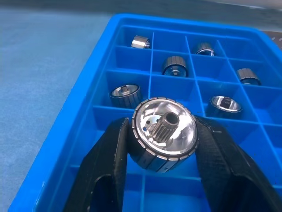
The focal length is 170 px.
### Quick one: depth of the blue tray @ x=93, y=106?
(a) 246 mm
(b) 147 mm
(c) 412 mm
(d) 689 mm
b

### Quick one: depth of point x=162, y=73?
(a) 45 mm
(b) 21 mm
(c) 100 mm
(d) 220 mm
d

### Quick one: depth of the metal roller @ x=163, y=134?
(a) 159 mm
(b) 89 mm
b

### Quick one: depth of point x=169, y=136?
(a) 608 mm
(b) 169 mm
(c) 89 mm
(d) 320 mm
c

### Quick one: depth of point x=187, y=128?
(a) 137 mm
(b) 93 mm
b

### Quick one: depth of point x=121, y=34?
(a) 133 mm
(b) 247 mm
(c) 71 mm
b

